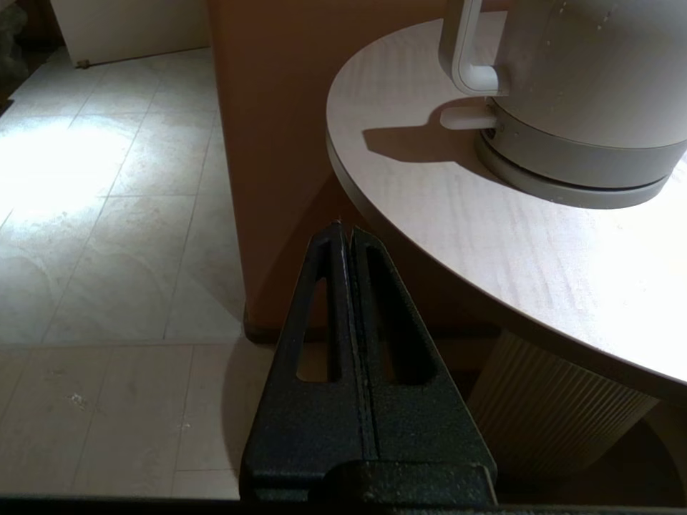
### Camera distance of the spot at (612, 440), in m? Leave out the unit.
0.738

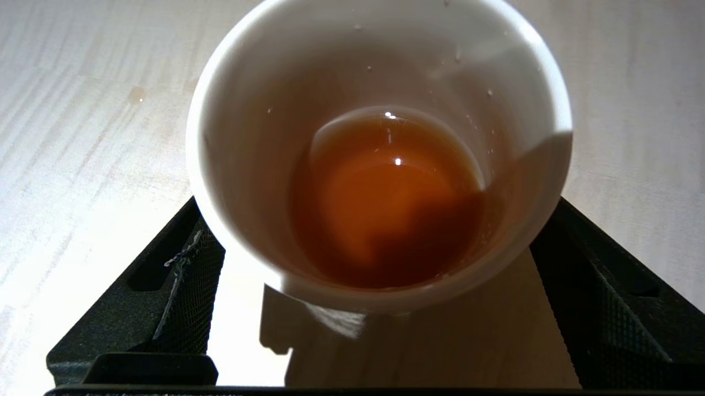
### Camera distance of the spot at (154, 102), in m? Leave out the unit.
0.206

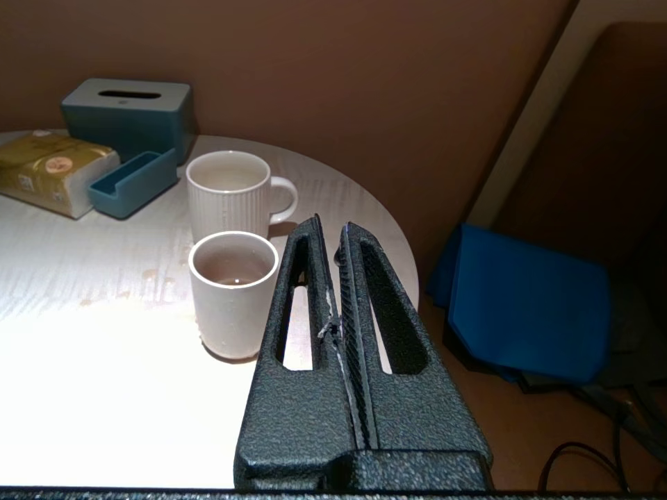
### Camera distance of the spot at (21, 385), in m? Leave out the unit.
0.366

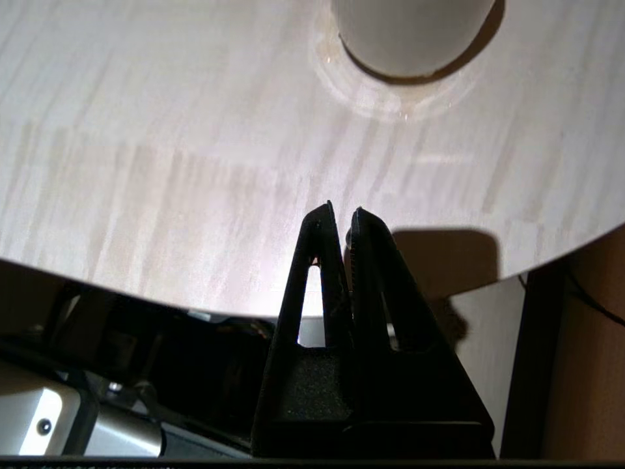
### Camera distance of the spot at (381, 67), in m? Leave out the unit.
0.199

